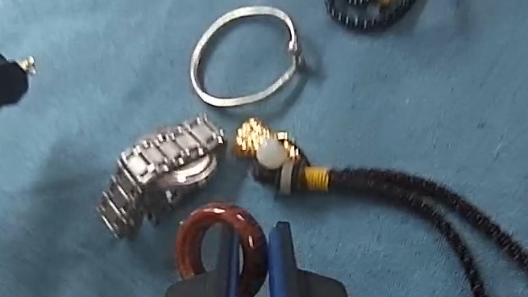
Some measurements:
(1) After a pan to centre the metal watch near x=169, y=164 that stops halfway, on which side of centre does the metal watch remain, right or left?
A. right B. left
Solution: B. left
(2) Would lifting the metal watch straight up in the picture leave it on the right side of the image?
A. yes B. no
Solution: B. no
